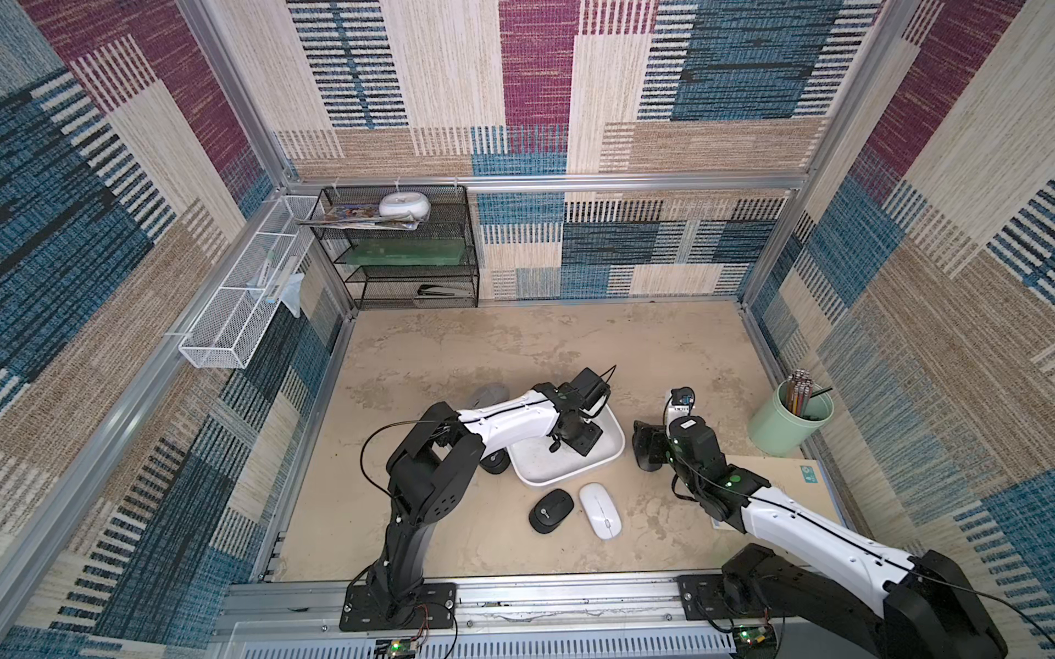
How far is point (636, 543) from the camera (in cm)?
81.8
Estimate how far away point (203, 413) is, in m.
0.72
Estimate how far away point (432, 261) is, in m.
0.95
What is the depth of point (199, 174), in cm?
71.9
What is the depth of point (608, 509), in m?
0.83
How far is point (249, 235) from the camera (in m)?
0.82
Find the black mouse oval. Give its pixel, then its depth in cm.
(549, 510), 83.5 cm
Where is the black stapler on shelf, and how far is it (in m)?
(424, 288), 1.123 m
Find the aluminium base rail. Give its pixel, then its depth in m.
(689, 616), 0.729 m
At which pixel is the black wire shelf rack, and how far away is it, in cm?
(413, 245), 112.2 cm
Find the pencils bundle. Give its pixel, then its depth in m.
(800, 390), 0.830 m
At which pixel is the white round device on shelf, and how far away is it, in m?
(397, 205), 0.908 m
